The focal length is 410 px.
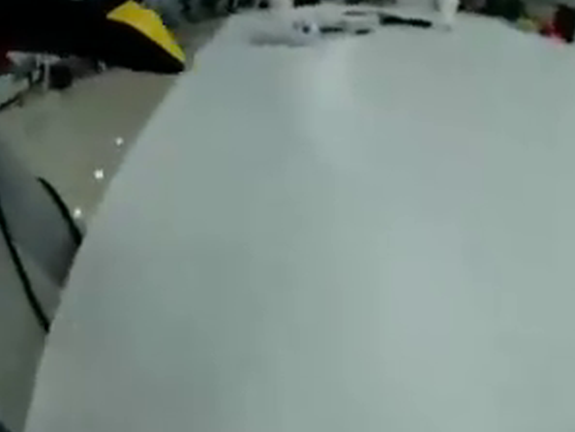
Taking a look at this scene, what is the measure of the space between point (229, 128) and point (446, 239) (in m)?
0.259

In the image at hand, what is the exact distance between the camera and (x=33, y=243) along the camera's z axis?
10.23 inches

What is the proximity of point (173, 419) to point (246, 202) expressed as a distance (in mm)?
166

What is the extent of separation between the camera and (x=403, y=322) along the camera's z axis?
19.1 cm

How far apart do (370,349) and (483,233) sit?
0.121 m

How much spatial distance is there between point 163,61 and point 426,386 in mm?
189

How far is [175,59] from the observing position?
17.7cm

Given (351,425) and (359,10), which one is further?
(359,10)

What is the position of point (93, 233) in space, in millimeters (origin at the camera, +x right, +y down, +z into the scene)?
(-149, 5, 290)

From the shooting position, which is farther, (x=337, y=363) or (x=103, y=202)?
(x=103, y=202)

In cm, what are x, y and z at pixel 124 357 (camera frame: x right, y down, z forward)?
(-8.7, 6.7, 19.3)

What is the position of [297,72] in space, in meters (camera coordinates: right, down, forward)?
(0.005, -0.213, 0.583)

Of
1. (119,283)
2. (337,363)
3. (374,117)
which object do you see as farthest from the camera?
(374,117)

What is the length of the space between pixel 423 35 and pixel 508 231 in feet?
2.580

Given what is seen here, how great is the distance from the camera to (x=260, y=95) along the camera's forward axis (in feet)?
1.636

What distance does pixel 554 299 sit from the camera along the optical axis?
19.2cm

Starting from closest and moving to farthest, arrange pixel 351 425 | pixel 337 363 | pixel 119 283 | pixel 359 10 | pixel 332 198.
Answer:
pixel 351 425, pixel 337 363, pixel 119 283, pixel 332 198, pixel 359 10

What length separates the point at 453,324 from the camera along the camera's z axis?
18.6 centimetres

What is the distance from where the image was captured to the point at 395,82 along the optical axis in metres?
0.525

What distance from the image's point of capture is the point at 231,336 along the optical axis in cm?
19.6

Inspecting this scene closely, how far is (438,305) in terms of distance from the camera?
0.649 ft

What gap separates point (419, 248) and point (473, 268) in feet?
0.114

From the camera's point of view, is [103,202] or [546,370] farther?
[103,202]
